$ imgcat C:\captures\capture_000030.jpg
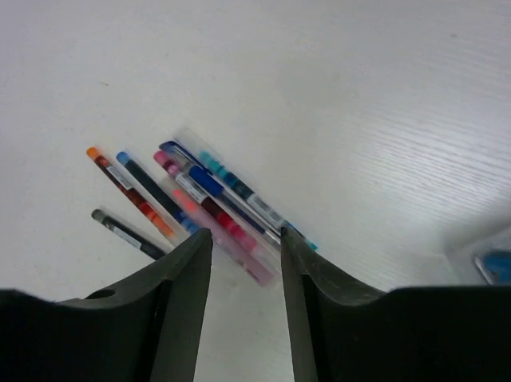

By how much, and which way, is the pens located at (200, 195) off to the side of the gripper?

My estimate is 0.037 m to the left.

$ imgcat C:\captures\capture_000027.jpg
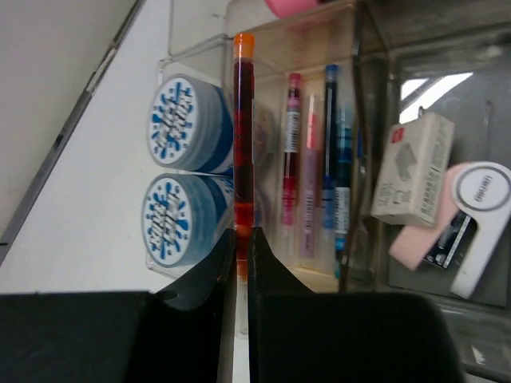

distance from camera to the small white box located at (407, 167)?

It's 0.156 m away.

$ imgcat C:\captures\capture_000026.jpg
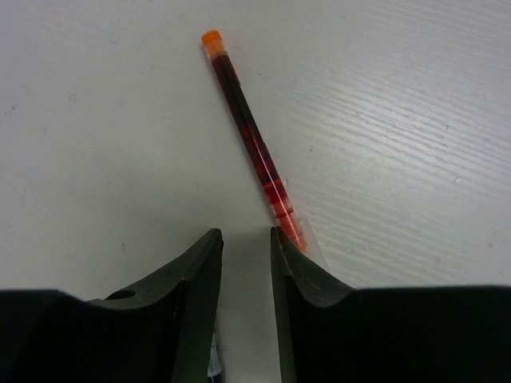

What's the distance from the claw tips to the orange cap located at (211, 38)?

0.095 m from the fingertips.

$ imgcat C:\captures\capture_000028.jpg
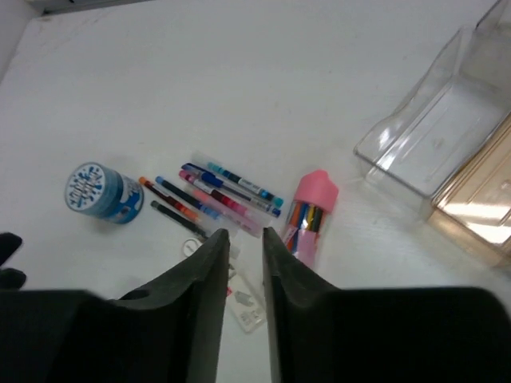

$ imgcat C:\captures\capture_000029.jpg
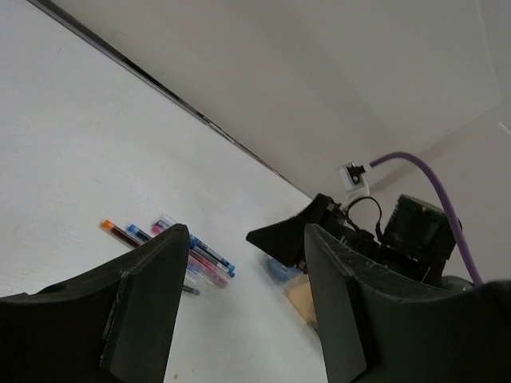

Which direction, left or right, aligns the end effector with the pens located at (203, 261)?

Easy: left.

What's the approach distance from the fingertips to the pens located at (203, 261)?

Around 0.131 m forward.

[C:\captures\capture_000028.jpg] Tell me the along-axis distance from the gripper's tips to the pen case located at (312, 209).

Roughly 0.106 m ahead of the tips.

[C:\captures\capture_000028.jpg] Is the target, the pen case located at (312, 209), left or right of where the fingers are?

I'm going with right.

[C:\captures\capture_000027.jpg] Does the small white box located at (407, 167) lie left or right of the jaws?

Going by the photo, right.

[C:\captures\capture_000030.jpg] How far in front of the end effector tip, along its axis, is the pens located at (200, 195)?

0.071 m forward.

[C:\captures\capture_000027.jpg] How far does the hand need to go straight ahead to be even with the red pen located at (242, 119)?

The red pen located at (242, 119): 0.019 m.

